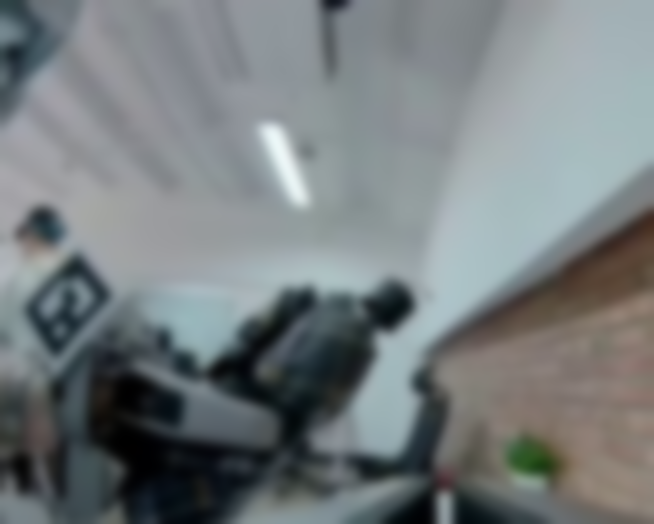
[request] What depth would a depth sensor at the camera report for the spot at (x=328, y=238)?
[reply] Somewhere near 4.75 m.
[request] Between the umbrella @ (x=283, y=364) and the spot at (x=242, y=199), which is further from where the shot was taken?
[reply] The spot at (x=242, y=199) is the farther one.
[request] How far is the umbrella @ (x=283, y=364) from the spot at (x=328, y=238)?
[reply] They're about 4.57 m apart.
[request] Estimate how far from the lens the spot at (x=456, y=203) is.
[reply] About 2.05 m.
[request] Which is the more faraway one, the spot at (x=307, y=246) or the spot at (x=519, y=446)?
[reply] The spot at (x=307, y=246), it's more distant.
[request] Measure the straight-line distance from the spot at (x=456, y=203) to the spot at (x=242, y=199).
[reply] roughly 3.72 m
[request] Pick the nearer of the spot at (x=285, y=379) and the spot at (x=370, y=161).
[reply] The spot at (x=285, y=379) is closer.
